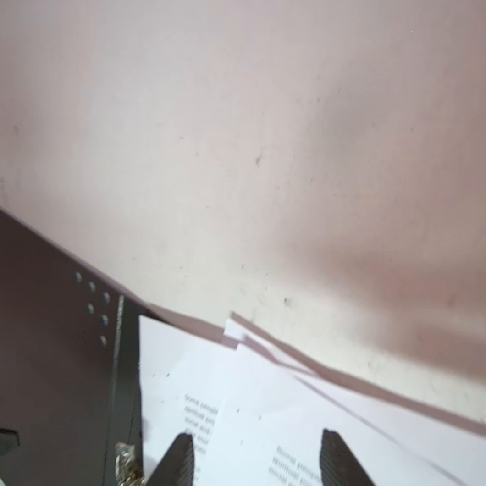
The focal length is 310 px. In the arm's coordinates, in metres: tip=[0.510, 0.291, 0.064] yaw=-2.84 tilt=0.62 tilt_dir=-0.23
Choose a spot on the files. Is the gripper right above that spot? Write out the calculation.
Files: pixel (305, 395)
Spot straight below the gripper: (304, 385)
Error right in the picture ≈ 0.001 m
Error up in the picture ≈ -0.004 m
Picture right, in the arm's axes = (cos(yaw), sin(yaw)) = (cos(-2.84), sin(-2.84)) = (-0.955, -0.297)
Picture up, in the arm's axes = (-sin(yaw), cos(yaw)) = (0.297, -0.955)
Move = error right × picture right + error up × picture up = 0.001 × (-0.955, -0.297) + (-0.004) × (0.297, -0.955) = (-0.002, 0.004) m
Target = tip + move = (0.510, 0.291) + (-0.002, 0.004) = (0.508, 0.295) m
Length of the move = √((-0.002)² + 0.004²) = 0.004 m
Lined up (within 0.02 m)? 0.004 < 0.02, so yes
